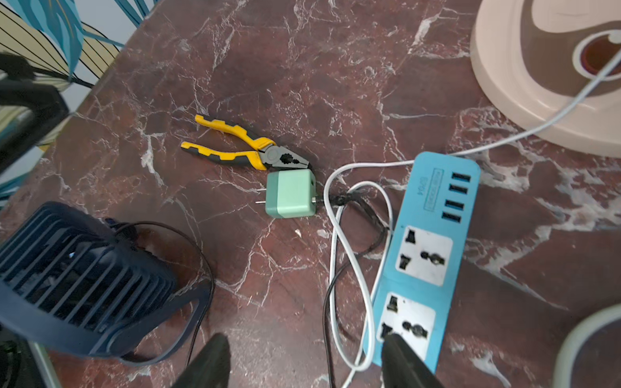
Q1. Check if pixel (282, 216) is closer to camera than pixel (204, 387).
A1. no

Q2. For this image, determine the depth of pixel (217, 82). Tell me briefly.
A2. Its depth is about 0.369 meters.

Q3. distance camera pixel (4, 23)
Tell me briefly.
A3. Roughly 0.390 meters from the viewpoint.

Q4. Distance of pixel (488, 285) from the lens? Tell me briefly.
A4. Around 0.211 meters.

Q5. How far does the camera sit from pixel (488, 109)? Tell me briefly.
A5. Close to 0.249 meters.

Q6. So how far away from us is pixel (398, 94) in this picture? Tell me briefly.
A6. Depth: 0.281 meters.

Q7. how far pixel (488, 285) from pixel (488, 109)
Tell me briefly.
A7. Roughly 0.146 meters.

